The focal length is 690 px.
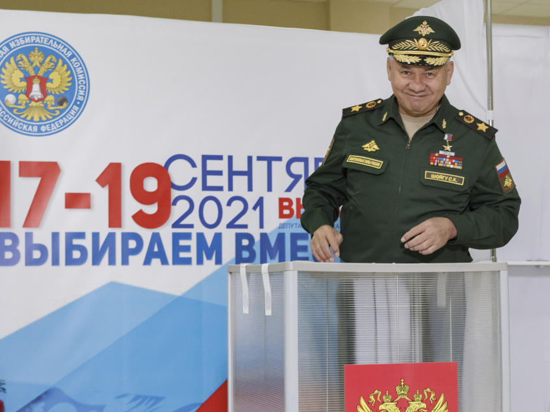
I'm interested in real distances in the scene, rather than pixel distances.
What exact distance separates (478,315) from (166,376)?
1780mm

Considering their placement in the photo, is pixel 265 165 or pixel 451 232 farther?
pixel 265 165

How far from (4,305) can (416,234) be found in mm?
1909

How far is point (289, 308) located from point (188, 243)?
169 centimetres

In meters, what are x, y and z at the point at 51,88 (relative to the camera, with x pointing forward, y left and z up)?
(2.89, 0.94, 0.49)

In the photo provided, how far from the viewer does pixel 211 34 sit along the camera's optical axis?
3047 mm

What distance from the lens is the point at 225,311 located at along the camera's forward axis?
3.02 meters

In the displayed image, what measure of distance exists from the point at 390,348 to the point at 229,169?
1732 millimetres

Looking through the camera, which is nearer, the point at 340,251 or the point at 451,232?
the point at 451,232

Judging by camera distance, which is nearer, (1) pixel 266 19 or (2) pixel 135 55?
(2) pixel 135 55

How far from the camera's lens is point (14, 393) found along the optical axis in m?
2.79

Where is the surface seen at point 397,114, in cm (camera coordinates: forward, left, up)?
(192, -34, 25)

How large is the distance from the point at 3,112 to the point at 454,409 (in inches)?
86.3

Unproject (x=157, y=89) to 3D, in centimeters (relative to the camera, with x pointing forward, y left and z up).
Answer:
(299, 51, 50)

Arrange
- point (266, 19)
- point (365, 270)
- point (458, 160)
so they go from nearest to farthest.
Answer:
1. point (365, 270)
2. point (458, 160)
3. point (266, 19)

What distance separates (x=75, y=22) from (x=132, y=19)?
0.24m

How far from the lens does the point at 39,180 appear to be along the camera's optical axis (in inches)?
113

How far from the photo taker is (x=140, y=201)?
9.67 feet

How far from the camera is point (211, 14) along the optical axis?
6348mm

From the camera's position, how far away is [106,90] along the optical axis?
9.65ft

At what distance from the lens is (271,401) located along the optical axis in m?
1.46

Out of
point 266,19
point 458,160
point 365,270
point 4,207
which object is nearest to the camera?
point 365,270

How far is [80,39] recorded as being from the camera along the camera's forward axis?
9.58 feet
